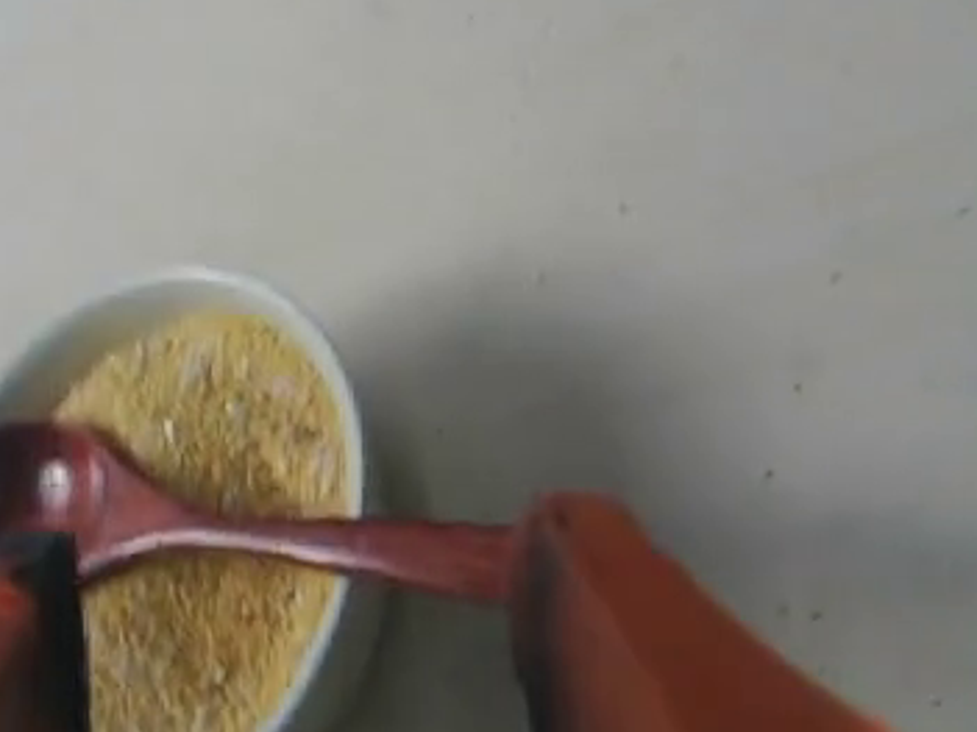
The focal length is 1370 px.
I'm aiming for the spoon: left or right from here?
left
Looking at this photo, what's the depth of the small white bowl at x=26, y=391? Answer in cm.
33.7
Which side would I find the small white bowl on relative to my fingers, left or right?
left
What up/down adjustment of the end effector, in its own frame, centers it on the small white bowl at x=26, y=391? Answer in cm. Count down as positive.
7.6
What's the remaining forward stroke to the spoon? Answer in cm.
17.7
